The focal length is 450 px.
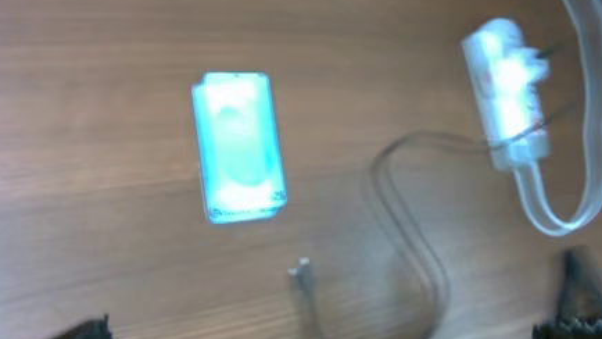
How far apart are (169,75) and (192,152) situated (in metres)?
0.081

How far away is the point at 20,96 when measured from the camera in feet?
1.339

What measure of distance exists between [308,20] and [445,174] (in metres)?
0.256

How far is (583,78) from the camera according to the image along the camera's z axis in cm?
73.3

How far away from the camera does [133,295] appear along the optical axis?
0.398 meters

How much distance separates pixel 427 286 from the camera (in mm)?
512

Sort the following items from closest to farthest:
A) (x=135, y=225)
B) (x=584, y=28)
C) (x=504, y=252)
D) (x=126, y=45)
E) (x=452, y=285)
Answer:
(x=135, y=225) < (x=126, y=45) < (x=452, y=285) < (x=504, y=252) < (x=584, y=28)

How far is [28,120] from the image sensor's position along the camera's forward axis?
40.5 centimetres

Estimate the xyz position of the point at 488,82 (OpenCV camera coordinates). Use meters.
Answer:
(0.271, -0.125, 0.634)

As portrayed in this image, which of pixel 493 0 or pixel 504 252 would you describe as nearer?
pixel 504 252

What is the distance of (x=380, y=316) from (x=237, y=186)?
20.8 centimetres

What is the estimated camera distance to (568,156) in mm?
667

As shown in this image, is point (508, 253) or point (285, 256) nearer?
point (285, 256)

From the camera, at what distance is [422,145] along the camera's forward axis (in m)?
0.562

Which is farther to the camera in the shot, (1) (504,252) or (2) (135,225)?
(1) (504,252)

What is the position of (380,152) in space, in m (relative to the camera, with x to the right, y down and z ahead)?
(0.096, -0.020, 0.535)

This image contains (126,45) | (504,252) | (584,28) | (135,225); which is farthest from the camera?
(584,28)

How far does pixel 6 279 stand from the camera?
36.8 cm

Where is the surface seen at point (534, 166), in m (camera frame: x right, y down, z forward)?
(0.341, -0.005, 0.632)

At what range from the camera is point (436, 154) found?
0.567 metres

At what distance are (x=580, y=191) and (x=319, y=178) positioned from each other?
0.440 m

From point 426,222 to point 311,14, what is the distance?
287mm

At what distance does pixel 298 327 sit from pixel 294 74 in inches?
10.83
